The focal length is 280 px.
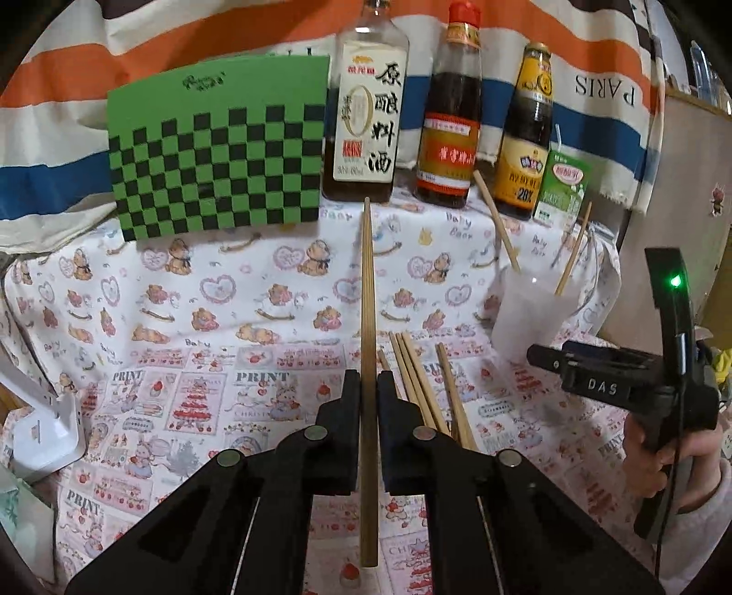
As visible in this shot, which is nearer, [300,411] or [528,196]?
[300,411]

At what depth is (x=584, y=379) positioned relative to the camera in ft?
0.44

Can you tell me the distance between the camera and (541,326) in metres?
0.26

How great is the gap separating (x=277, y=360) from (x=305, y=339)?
0.04 m

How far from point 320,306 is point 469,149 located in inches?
9.08

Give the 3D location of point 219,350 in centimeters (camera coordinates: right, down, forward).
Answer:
(-15.9, 4.9, 27.9)

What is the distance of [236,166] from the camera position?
0.17 m

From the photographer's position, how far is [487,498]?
0.187 ft

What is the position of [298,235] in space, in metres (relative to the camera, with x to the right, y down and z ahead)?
(-0.058, -0.061, 0.237)

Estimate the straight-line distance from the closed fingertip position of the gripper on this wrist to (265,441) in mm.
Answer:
132

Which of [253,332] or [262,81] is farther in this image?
[253,332]

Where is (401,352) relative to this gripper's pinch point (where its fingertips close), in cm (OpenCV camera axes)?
(4.1, 1.7, 17.6)

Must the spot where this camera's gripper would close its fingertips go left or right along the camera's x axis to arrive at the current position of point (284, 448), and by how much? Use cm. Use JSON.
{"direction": "left", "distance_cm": 2.1}

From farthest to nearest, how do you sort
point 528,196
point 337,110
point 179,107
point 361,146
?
point 528,196 → point 361,146 → point 337,110 → point 179,107

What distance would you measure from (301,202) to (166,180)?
11.0 centimetres

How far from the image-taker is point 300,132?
166mm

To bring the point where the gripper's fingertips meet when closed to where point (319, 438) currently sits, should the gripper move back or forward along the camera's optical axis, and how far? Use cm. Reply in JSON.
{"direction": "back", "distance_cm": 6.0}

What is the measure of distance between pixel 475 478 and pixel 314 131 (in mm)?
209

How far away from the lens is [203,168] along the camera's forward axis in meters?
0.16

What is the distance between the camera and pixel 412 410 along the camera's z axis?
8.8cm

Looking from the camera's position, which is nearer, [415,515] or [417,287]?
[415,515]

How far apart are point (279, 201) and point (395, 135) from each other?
0.13 m

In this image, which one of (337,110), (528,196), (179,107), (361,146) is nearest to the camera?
(179,107)

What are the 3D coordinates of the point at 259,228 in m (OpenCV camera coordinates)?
(-0.089, -0.066, 0.222)

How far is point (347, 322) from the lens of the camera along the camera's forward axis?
1.018ft

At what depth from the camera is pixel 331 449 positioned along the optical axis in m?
0.07

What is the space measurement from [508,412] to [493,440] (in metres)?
0.04
